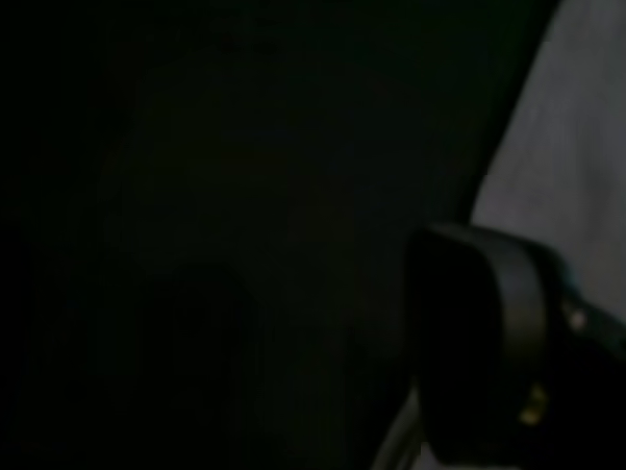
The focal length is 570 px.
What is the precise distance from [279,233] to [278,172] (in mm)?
20

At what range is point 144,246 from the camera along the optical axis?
0.584 ft

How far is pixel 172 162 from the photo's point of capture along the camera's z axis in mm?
181

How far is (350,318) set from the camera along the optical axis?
0.188 metres

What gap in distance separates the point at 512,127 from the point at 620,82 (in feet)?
0.144

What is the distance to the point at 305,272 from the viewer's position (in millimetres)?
187

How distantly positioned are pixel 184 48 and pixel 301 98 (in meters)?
0.041

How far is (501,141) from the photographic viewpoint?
197 mm

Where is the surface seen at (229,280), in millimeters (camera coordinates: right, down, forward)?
(-28, 15, 183)

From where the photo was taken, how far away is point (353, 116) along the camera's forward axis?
19.3 centimetres

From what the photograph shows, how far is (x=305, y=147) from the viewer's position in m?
0.190

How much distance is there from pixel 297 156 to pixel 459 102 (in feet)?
0.184

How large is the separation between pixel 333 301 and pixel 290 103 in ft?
0.217

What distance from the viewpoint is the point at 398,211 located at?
0.193m

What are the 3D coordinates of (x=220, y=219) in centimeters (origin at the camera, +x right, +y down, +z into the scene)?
(-3.1, -0.5, 18.3)

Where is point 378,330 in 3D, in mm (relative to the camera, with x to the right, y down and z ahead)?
(21, 32, 189)

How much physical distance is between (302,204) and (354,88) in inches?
1.63

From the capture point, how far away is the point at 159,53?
0.600 ft
